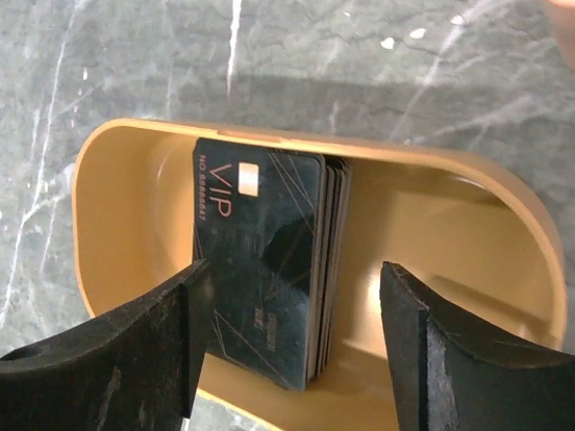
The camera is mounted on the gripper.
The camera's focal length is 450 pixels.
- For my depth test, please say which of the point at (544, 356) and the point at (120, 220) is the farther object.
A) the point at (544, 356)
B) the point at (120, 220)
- B) the point at (120, 220)
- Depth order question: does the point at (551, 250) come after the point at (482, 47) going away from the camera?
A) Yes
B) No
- B) No
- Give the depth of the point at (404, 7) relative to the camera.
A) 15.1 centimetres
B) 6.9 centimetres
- A) 15.1 centimetres
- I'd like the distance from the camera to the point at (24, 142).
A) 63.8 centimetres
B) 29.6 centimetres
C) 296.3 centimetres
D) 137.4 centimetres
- B) 29.6 centimetres
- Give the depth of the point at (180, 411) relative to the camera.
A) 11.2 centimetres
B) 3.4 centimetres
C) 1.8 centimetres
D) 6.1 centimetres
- A) 11.2 centimetres
